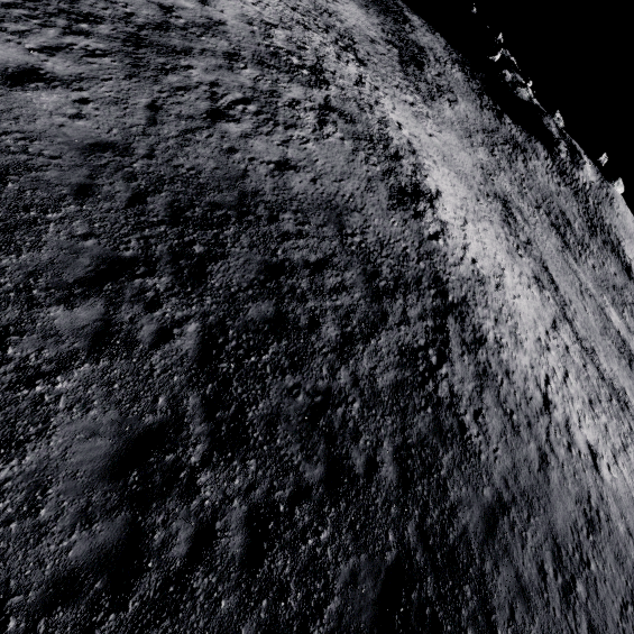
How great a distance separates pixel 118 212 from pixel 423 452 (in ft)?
33.9

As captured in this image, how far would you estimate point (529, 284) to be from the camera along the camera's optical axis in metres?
26.6

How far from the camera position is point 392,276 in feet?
46.3

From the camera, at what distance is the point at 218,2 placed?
18127 mm

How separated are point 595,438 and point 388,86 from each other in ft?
109

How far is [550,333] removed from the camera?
22.5 meters

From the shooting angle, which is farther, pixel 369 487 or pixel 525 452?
pixel 525 452

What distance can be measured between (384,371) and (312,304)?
9.86 feet

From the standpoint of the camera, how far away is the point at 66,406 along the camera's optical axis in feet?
21.5

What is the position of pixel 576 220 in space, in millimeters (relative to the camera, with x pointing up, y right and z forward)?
(15494, 41483, 56517)

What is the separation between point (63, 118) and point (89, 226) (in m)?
3.73

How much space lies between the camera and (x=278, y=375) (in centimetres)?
905

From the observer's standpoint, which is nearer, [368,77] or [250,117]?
[250,117]

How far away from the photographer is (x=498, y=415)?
13.0 m

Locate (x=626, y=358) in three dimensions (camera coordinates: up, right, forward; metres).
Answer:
(-4.16, 31.40, 35.99)

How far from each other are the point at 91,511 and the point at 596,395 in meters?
25.8

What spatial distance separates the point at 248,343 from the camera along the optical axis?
29.9 ft

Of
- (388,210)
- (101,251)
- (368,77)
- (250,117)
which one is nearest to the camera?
(101,251)

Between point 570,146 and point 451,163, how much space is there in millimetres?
58763

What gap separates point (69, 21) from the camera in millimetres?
11610

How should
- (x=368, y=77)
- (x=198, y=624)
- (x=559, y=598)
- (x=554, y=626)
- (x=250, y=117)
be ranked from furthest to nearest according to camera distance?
(x=368, y=77), (x=250, y=117), (x=559, y=598), (x=554, y=626), (x=198, y=624)

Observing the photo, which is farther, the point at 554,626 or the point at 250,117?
the point at 250,117

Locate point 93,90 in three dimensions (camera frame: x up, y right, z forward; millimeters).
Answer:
(6844, -6720, 10797)
